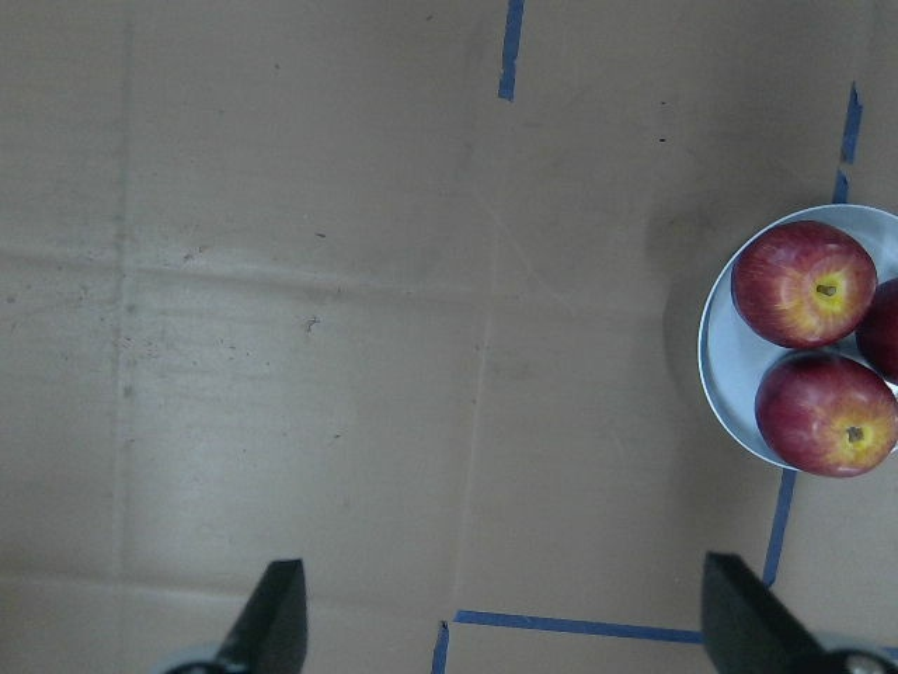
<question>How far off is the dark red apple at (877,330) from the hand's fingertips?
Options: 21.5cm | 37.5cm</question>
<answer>37.5cm</answer>
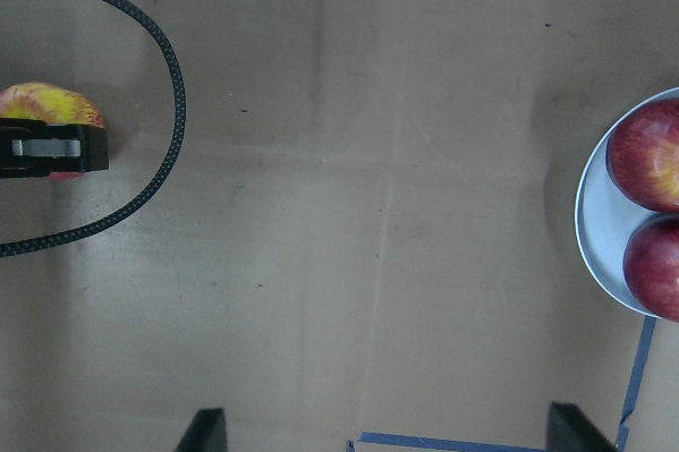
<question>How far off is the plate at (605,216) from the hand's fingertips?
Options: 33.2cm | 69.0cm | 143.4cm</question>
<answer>33.2cm</answer>
